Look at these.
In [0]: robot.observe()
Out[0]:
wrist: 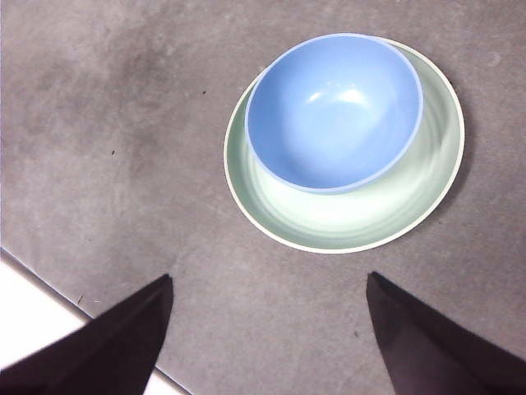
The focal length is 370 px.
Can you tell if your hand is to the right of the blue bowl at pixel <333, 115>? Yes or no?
No.

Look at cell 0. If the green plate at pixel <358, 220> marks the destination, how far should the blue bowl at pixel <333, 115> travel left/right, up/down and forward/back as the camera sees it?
1.4 cm to the right, 9.7 cm down, 4.3 cm back.

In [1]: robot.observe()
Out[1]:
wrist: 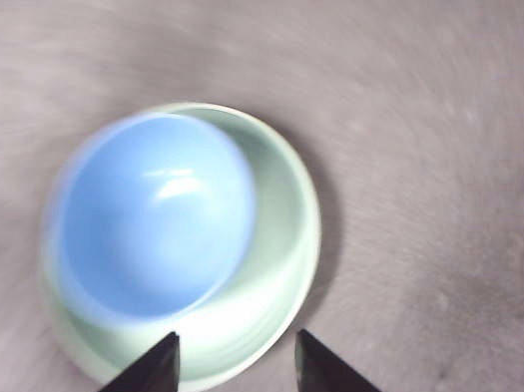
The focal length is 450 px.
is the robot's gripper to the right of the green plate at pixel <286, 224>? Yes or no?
No.

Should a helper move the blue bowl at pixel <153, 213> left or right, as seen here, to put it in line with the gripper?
Right.

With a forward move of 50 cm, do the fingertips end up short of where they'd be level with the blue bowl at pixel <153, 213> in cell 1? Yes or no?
No.

